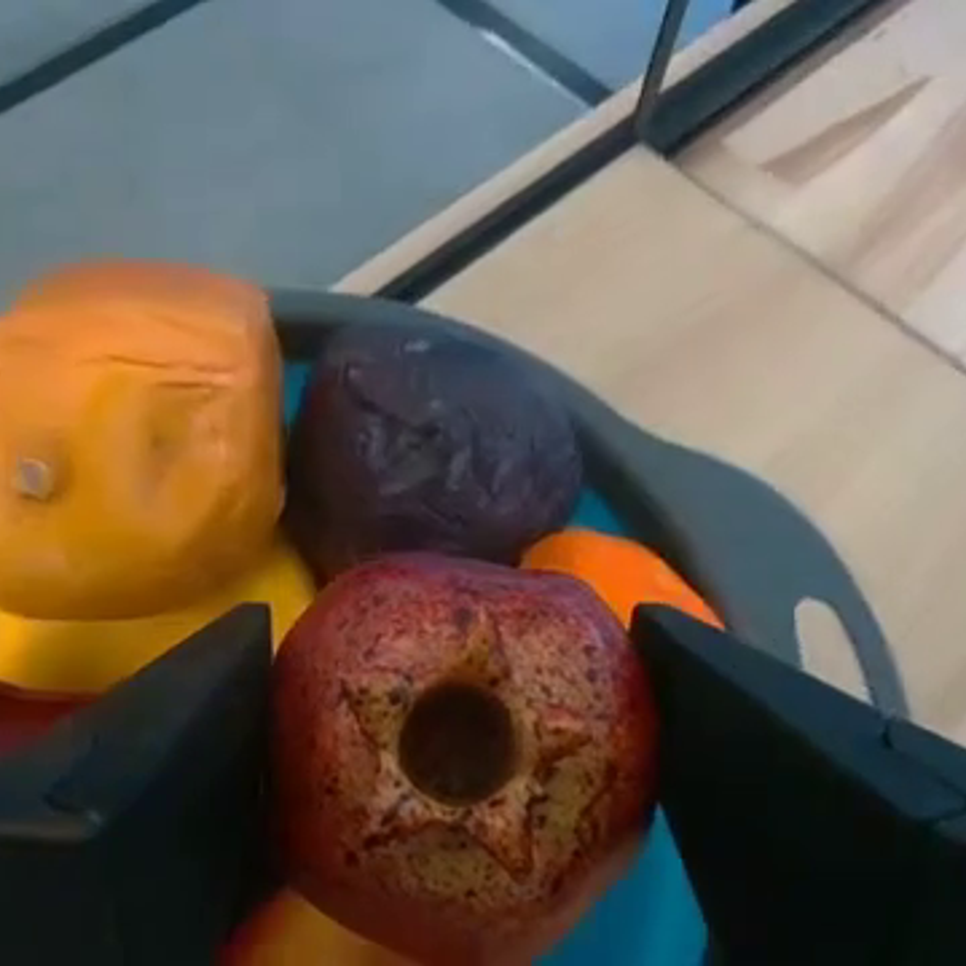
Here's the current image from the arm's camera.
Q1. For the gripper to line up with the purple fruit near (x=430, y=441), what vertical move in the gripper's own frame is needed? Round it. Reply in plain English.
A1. It's 0.01 m up.

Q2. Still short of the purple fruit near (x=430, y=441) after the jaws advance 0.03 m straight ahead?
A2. yes

